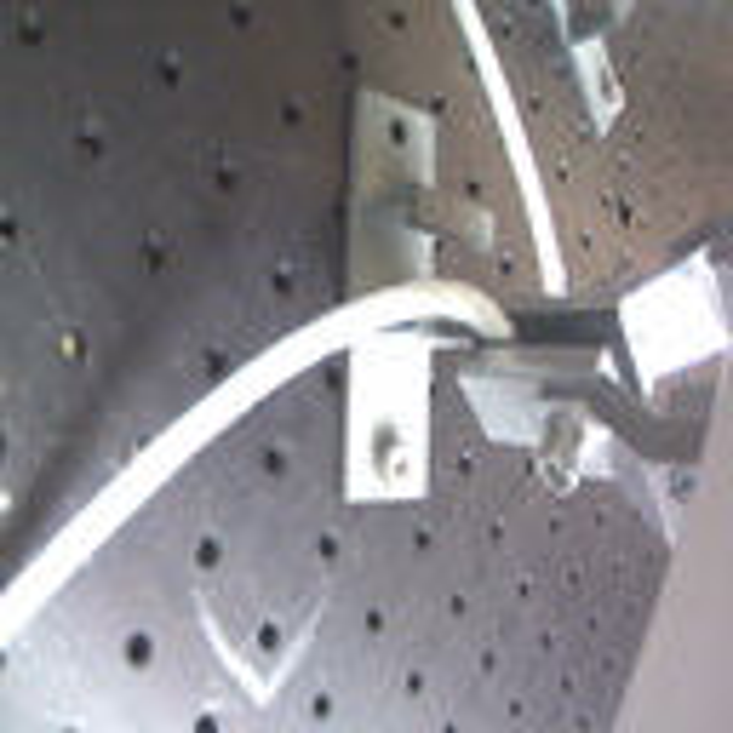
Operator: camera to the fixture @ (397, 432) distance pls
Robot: around 17.1 centimetres
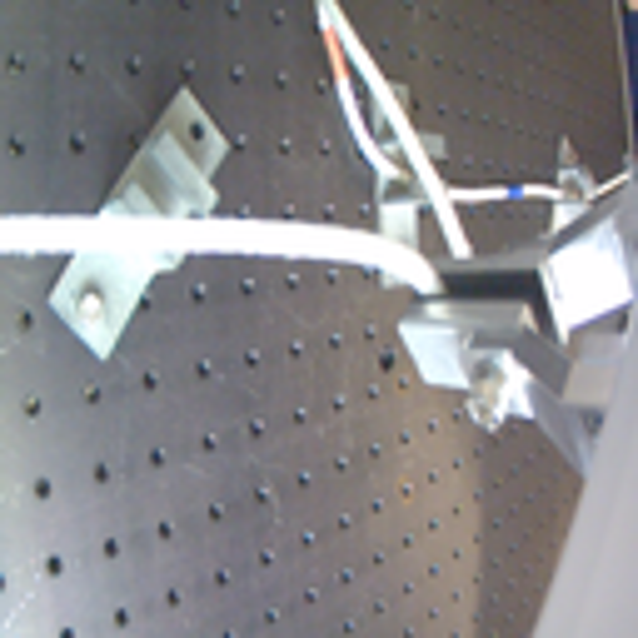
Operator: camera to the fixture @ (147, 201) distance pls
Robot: around 17.6 centimetres
